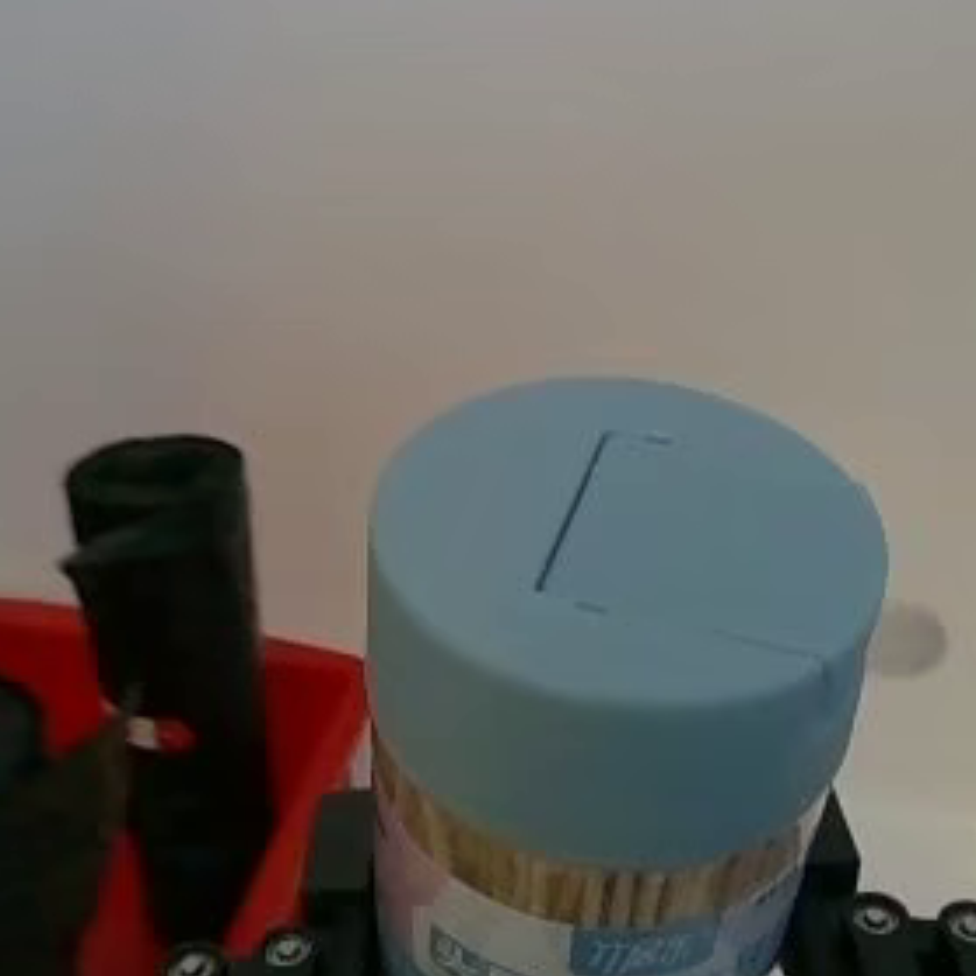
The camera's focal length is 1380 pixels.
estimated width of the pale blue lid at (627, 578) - 4 cm
